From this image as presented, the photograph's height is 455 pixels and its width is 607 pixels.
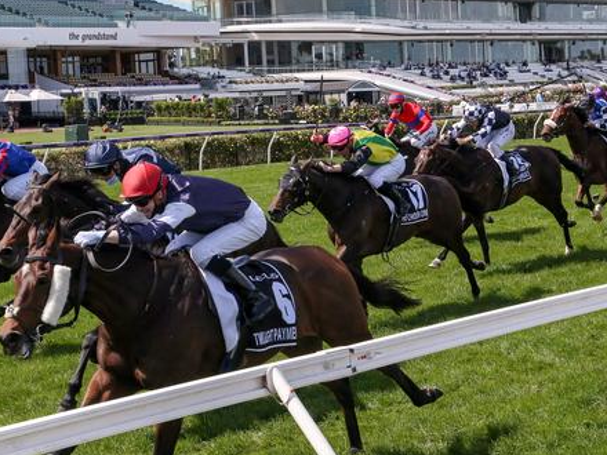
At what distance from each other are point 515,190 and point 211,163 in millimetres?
10937

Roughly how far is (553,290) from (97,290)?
5040 millimetres

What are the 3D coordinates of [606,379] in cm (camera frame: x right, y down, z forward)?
(174, 88, 567)

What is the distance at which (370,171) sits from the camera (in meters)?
7.88

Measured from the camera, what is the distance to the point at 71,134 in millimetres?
23430

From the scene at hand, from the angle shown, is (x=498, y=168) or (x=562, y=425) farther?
(x=498, y=168)

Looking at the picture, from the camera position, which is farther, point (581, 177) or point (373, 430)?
point (581, 177)

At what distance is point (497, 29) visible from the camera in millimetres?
65918

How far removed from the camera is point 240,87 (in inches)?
1918

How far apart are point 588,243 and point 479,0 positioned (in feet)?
201

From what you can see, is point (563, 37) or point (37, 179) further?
point (563, 37)

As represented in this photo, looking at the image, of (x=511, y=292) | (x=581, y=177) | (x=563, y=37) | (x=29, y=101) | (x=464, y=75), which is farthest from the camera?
(x=563, y=37)

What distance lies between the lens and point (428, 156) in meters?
9.37

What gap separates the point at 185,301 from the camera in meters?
4.20

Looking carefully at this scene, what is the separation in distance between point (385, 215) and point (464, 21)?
61256mm

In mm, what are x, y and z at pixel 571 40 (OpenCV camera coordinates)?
(19880, -13854, 72982)

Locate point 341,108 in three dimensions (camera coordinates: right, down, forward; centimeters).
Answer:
(123, -388, 3190)

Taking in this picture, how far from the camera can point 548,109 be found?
1056 inches

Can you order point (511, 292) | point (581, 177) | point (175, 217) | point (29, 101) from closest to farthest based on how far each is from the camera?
1. point (175, 217)
2. point (511, 292)
3. point (581, 177)
4. point (29, 101)

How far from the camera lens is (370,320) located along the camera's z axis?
7480mm

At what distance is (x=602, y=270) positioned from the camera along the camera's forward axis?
8.67 metres

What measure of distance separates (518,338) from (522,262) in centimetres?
282

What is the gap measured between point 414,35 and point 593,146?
51.4 meters
